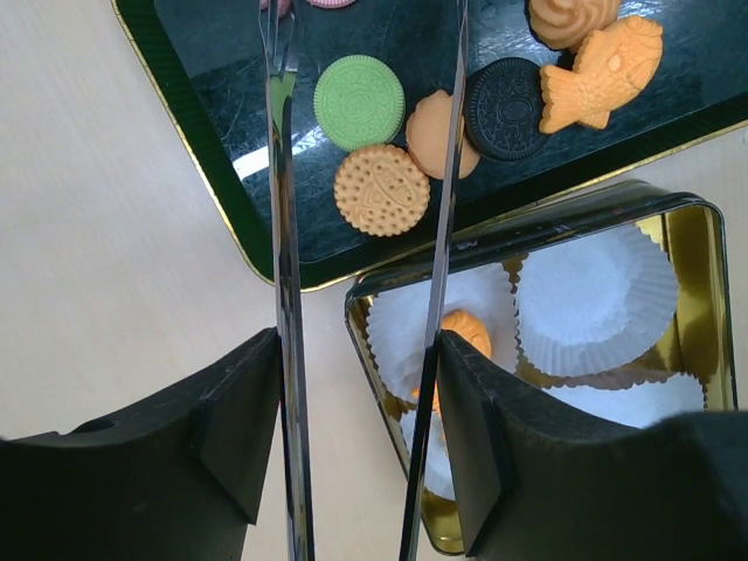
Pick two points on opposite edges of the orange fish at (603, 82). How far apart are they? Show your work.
Actual size ≈ 3.2 cm
Endpoints: (580, 49), (620, 106)
Apparent size = sqrt((620 - 580)^2 + (106 - 49)^2) = 70 px
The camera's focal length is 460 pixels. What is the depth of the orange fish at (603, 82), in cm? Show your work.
Distance from the camera = focal length * actual size / apparent size = 460 * 3.2 / 70 = 21.0 cm
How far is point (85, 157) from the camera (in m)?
0.249
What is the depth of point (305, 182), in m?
0.244
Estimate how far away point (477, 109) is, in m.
0.204
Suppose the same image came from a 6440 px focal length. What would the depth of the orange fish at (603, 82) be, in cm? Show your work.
Distance from the camera = focal length * actual size / apparent size = 6440 * 3.2 / 70 = 294.4 cm
